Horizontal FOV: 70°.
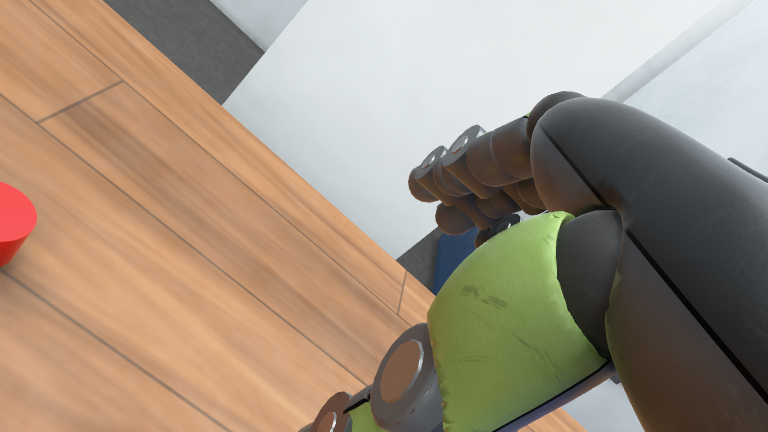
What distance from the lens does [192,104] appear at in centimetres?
58.1

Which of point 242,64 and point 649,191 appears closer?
point 649,191

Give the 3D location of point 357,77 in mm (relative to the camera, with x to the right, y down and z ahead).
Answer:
(-53, -276, 1093)

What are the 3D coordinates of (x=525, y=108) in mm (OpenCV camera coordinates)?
(277, -210, 1073)

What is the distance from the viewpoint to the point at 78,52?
1.653 ft

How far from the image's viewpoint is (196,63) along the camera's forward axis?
2.28m

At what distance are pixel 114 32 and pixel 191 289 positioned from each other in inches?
11.98

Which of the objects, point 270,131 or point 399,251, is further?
point 399,251

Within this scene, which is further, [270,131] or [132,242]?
[270,131]

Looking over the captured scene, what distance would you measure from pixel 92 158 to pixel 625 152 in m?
0.44

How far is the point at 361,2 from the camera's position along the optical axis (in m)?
1.02

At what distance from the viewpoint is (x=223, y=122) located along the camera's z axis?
23.68 inches

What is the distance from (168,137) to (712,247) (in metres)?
0.52

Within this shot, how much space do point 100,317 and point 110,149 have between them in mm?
162

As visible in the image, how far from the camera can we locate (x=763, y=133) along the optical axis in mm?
1570

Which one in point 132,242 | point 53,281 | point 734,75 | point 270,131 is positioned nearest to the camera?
point 53,281

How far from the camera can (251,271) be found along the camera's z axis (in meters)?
0.49

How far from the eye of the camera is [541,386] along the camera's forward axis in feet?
0.29

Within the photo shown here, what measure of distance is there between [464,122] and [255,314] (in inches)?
29.47

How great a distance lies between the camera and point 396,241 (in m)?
1.27

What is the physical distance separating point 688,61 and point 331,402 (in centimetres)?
249.5

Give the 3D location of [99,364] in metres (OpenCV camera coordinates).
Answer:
(-0.178, 0.093, 0.343)

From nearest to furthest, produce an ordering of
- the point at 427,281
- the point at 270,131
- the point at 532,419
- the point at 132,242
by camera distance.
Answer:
1. the point at 532,419
2. the point at 132,242
3. the point at 270,131
4. the point at 427,281
